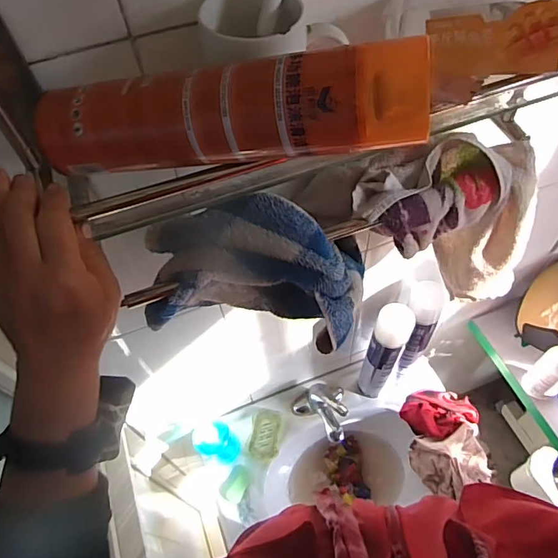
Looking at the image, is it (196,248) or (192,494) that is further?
(192,494)

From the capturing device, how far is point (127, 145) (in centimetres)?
32.0

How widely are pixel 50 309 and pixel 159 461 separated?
919mm

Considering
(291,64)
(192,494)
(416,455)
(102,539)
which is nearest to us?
(291,64)

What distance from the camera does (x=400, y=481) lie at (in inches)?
40.12

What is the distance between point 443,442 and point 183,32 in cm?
89.6

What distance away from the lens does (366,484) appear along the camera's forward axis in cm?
103.4

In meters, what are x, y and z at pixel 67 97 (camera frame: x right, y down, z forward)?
(-0.150, -0.128, 0.324)

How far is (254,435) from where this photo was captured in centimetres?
100.3

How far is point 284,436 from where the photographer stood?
3.297 feet

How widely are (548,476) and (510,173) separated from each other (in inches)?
47.63

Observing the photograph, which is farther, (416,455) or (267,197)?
(416,455)

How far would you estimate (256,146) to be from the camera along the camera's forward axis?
0.34 m

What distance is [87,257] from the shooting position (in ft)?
1.04

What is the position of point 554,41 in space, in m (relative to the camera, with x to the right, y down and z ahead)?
(0.211, -0.181, 0.351)

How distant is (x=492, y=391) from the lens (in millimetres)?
1604

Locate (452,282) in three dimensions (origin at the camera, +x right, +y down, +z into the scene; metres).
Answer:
(0.244, 0.005, 0.640)

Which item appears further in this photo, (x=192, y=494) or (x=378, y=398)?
(x=192, y=494)

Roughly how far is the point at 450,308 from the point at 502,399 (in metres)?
0.70

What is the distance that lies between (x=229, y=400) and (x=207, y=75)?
820mm

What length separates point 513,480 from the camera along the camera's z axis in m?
1.42

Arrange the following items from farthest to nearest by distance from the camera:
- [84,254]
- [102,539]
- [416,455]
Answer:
[416,455]
[102,539]
[84,254]

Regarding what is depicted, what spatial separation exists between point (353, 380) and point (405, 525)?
2.386ft
